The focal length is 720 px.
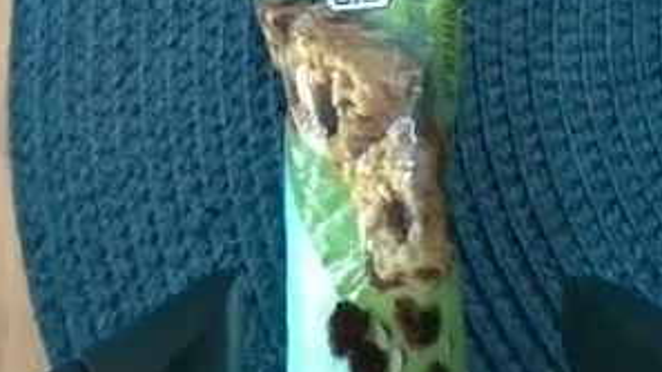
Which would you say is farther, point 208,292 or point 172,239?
point 172,239

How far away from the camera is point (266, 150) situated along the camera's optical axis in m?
0.138

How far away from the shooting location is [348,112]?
0.120 m

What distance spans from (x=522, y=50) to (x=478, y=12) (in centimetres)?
1.1

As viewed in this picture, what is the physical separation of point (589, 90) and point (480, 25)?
0.081 feet

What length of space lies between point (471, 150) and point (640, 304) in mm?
54

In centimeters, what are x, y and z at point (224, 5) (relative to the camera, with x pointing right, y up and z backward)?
(-2.1, 3.5, -14.0)

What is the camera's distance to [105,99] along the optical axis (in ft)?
0.454

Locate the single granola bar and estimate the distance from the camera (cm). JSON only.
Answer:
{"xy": [371, 243], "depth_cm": 11.7}

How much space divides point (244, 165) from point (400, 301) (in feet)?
0.137

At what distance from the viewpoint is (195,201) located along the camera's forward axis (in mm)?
137

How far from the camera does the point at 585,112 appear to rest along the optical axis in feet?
0.453

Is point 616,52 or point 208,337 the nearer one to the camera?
point 208,337

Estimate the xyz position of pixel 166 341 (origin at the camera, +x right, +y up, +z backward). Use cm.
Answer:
(-1.8, -1.7, -7.9)

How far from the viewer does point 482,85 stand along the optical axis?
139 mm

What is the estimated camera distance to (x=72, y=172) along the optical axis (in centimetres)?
13.7

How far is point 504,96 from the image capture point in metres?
0.138

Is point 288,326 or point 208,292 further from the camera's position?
point 288,326
